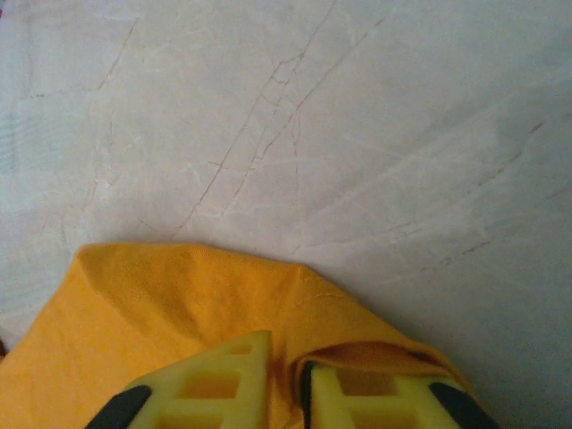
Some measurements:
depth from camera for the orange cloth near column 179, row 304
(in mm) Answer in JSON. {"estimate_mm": 120}
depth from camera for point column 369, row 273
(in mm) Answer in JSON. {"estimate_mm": 83}
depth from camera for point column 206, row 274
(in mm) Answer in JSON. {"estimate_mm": 109}
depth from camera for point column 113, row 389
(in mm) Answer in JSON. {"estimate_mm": 166}
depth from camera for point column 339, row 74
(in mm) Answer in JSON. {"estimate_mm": 79}
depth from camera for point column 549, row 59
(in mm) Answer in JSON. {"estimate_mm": 57}
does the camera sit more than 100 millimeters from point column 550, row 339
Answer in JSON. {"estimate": false}
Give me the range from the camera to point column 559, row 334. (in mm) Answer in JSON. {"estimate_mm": 62}
